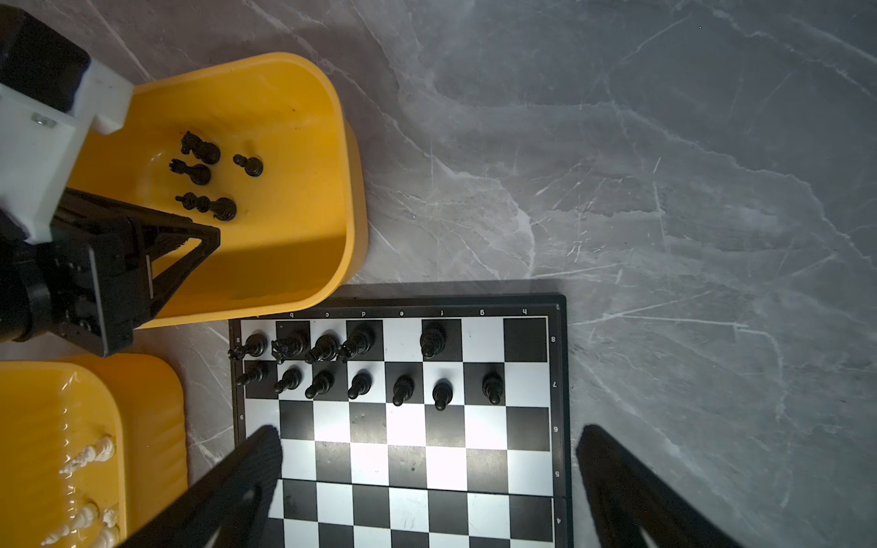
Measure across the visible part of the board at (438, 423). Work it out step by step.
True size ≈ 27.9 cm
Endpoints: (235, 429), (568, 420)
Size in the image = √((568 - 235)² + (429 - 420)²) = 333 px
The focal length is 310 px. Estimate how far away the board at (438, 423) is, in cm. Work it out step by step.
Distance from the camera = focal length × true size / size in the image = 310 × 27.9 / 333 = 26.0 cm
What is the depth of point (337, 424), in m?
0.257
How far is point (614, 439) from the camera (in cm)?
8.2
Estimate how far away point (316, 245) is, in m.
0.271
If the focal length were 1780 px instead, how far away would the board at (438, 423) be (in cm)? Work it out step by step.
Distance from the camera = focal length × true size / size in the image = 1780 × 27.9 / 333 = 149.1 cm
